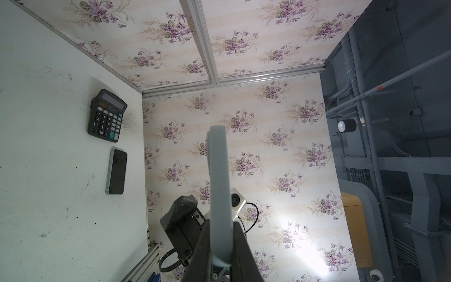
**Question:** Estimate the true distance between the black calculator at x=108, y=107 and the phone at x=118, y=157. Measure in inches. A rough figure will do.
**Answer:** Estimated: 7 in.

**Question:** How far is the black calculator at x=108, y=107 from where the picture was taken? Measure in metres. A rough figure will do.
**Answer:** It's roughly 0.54 m from the lens.

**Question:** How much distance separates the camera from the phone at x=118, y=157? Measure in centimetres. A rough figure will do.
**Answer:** Roughly 58 cm.

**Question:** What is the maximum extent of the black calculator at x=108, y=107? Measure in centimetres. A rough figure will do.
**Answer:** Estimated 15 cm.

